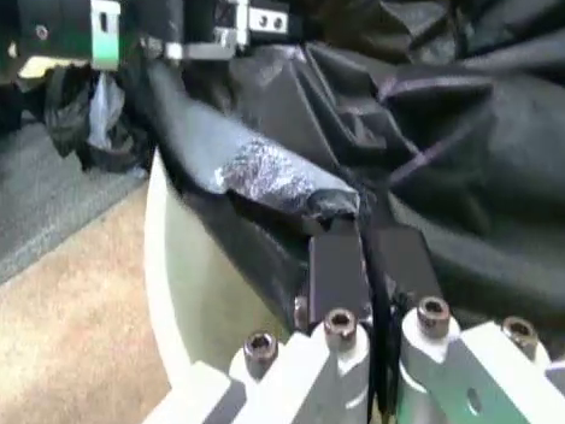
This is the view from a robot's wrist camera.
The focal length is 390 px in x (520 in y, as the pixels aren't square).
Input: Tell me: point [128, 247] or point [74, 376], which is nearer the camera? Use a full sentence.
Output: Between point [74, 376] and point [128, 247], the nearer to the camera turns out to be point [74, 376].
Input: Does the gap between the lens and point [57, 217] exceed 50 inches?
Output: no
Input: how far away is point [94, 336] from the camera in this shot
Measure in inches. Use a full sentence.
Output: Seen from the camera, point [94, 336] lies at a depth of 24.8 inches.
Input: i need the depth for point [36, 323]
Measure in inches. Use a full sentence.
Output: Point [36, 323] has a depth from the camera of 25.9 inches.
